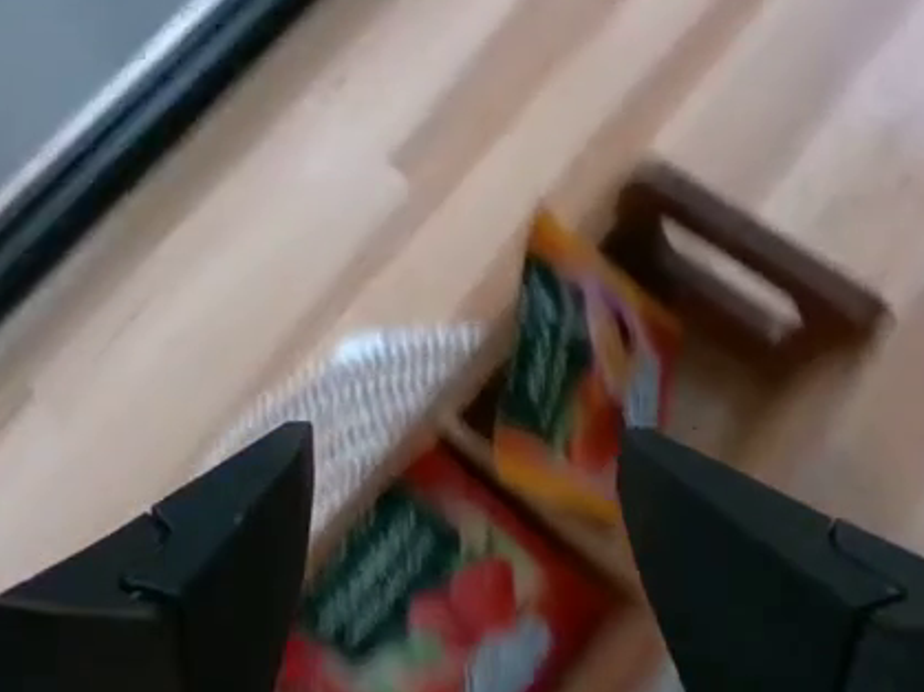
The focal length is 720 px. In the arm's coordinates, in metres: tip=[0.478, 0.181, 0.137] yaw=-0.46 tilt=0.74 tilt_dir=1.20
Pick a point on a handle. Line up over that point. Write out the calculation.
Handle: pixel (742, 267)
Spot straight below the gripper: (480, 524)
Error right in the image ~ 0.064 m
Error up in the image ~ 0.056 m
Image right, in the arm's axes = (cos(yaw), sin(yaw)) = (cos(-0.46), sin(-0.46)) = (0.896, -0.444)
Image up, in the arm's axes = (-sin(yaw), cos(yaw)) = (0.444, 0.896)
Move = error right * image right + error up * image up = 0.064 * (0.896, -0.444) + 0.056 * (0.444, 0.896) = (0.082, 0.022) m
Target = tip + move = (0.478, 0.181) + (0.082, 0.022) = (0.560, 0.203) m
Length of the move = sqrt(0.082**2 + 0.022**2) = 0.085 m
Lined up already (within 0.02 m)? 0.085 >= 0.02, so no
